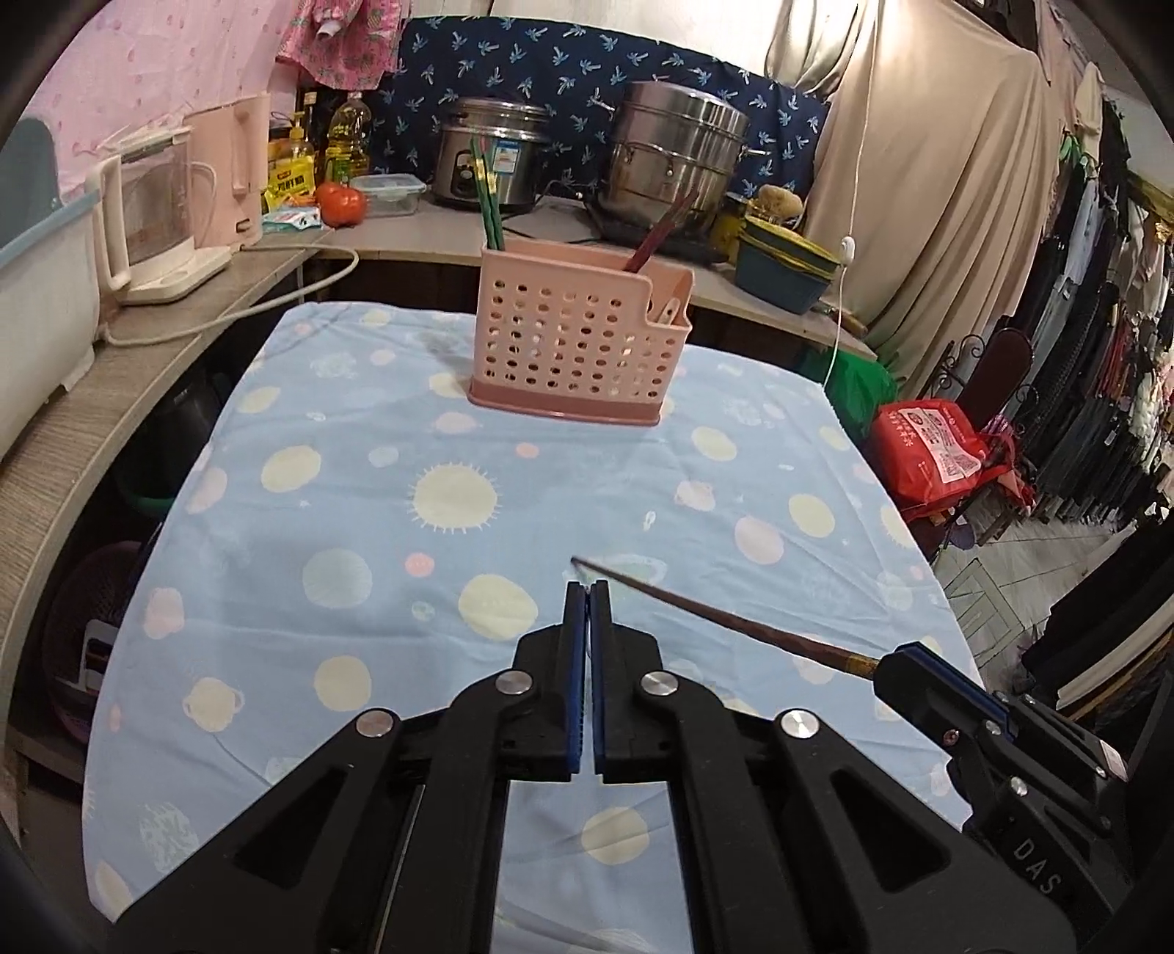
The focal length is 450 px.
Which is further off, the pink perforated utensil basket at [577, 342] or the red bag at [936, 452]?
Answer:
I think the red bag.
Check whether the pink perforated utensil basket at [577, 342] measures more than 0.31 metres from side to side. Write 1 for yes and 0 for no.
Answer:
0
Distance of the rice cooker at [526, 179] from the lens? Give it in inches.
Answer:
Estimated at 32.6 inches.
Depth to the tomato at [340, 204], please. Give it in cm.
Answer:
Roughly 61.3 centimetres from the viewpoint.
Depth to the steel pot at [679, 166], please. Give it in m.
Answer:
I'd estimate 0.709 metres.
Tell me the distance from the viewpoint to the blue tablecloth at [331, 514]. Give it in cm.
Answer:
The depth is 28.2 centimetres.
